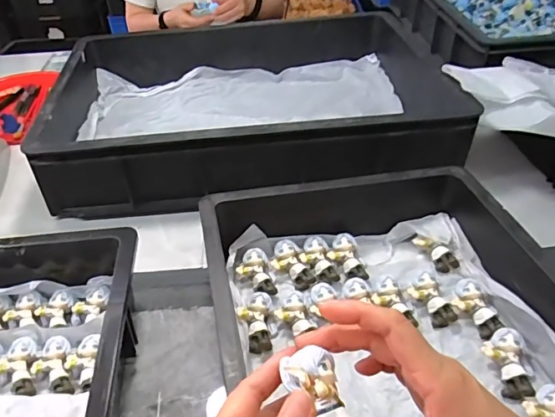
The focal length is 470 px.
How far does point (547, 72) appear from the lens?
0.77 meters

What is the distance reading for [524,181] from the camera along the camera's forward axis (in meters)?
0.70

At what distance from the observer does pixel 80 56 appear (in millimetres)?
772

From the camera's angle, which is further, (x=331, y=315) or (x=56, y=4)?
(x=56, y=4)

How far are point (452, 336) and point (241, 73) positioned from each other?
637 mm

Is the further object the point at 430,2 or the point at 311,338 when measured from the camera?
the point at 430,2

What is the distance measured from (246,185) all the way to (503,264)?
0.31m

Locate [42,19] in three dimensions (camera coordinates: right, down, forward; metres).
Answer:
(-1.150, -0.923, 2.187)

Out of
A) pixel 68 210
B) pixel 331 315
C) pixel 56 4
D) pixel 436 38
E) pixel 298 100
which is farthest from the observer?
pixel 56 4

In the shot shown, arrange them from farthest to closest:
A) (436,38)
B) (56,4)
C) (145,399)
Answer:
(56,4) → (436,38) → (145,399)

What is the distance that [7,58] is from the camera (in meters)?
1.01

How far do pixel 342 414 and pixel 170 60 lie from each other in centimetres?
77.4

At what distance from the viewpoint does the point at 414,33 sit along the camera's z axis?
3.542 ft

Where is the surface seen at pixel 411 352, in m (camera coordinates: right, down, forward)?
(0.074, 0.080, 0.269)

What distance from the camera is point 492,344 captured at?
46.6 centimetres

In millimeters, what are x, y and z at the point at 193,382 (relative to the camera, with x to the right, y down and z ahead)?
(-81, 167, 445)

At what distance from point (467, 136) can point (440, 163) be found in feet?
0.16

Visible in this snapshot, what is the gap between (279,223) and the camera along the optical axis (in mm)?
545

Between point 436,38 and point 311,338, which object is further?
point 436,38

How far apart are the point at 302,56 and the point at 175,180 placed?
1.396 ft

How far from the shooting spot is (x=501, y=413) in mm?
266

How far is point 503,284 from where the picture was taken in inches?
19.59

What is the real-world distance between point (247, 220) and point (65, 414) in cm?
26.2
